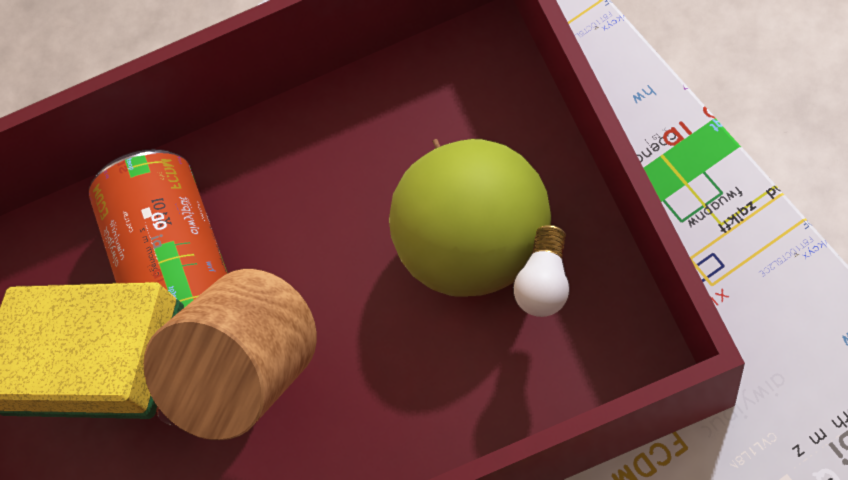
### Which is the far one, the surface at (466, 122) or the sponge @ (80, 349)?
In terms of distance to the camera, between the surface at (466, 122) and the sponge @ (80, 349) the larger belongs to the surface at (466, 122).

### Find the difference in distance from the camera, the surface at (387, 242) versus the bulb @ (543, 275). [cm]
The depth of the surface at (387, 242) minus the depth of the bulb @ (543, 275) comes out to 9.3 cm.

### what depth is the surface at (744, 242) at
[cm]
The z-distance from the camera to the surface at (744, 242) is 63.4 cm.

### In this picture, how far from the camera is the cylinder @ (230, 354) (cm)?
The image puts the cylinder @ (230, 354) at a depth of 53.1 cm.

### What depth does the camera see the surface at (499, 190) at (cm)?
The distance from the camera to the surface at (499, 190) is 58.4 cm.

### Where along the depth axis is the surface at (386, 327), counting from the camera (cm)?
The distance from the camera to the surface at (386, 327) is 64.6 cm.

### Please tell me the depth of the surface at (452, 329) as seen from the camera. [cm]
The z-distance from the camera to the surface at (452, 329) is 64.0 cm.

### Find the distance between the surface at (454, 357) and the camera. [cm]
In camera coordinates, the surface at (454, 357) has a depth of 63.5 cm.

